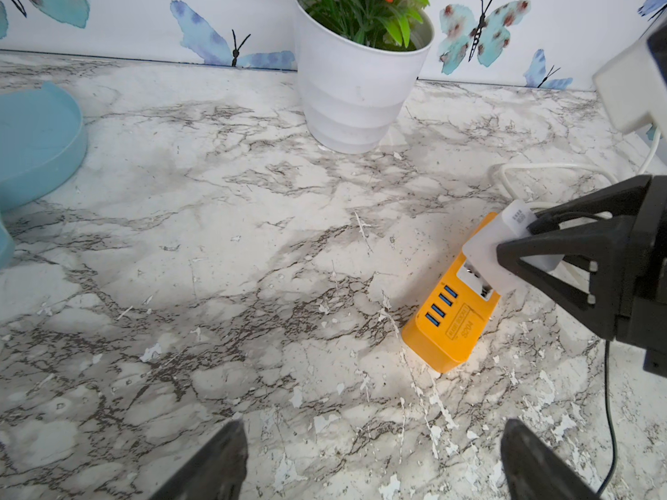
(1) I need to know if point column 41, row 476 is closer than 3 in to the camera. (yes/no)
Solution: no
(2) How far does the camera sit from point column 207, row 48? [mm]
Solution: around 396 mm
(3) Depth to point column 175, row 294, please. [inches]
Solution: around 9.5 in
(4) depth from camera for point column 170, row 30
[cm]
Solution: around 37.7 cm
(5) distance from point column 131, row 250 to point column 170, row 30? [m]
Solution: around 0.265 m
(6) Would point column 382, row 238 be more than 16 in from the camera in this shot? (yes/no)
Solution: no
